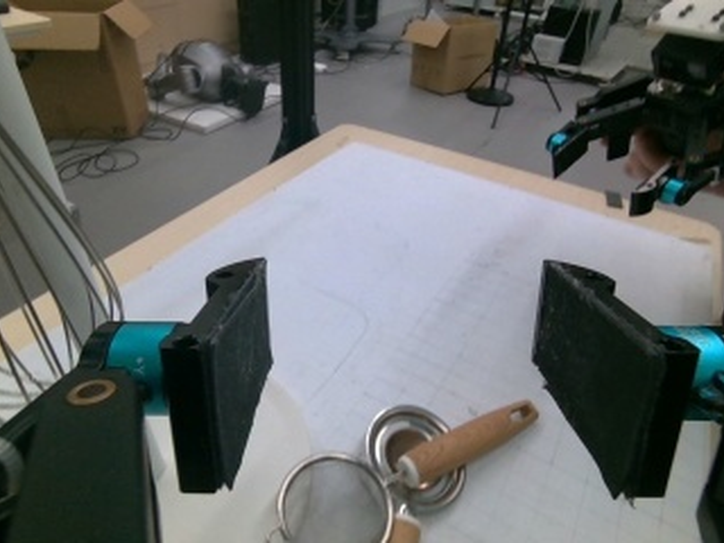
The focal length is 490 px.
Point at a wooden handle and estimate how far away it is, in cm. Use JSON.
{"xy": [460, 446], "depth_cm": 32.4}
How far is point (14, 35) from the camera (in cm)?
126.6
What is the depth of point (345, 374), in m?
0.399
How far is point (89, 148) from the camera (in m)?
2.105
